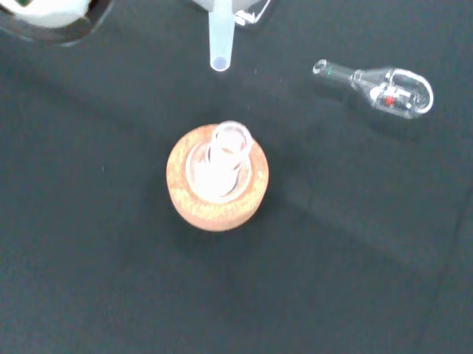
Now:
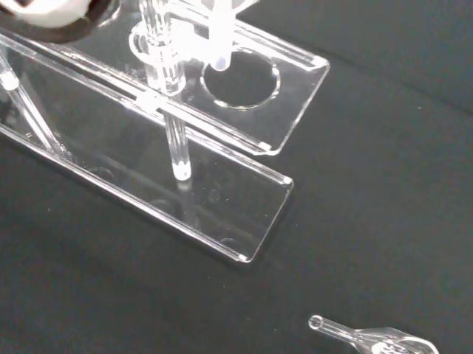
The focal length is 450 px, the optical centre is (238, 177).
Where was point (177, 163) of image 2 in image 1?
out of view
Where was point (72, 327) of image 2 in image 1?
[92, 76]
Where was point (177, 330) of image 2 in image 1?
[191, 78]
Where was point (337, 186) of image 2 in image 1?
out of view
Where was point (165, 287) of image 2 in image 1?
[177, 44]
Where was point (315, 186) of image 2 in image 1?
out of view
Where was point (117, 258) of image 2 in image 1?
[128, 20]
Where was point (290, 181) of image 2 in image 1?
out of view
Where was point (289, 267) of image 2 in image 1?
[293, 27]
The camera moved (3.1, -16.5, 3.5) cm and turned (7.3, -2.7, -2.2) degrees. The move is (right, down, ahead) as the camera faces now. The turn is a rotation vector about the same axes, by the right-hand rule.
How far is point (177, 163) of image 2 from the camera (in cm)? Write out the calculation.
In image 1: out of view, so can't triangulate
Estimated depth ≈ 42.0 cm
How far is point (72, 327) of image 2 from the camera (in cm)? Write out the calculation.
In image 1: (92, 76)
Lens distortion: small
Without the rotation = (92, 76) rotated by (-7.3, 2.7, 2.2) degrees = (121, 131)
Shift in y = 131 − 327 = -196 px
Pixels from centre = 131 − 177 = -46 px
Depth = (focal length × move down − pixels from centre × move ahead) / shift = (450 × (-16.5) − (-46) × 3.5) / (-196) = (-7425 − (-161)) / (-196) = -7264 / (-196) = 37.1 cm
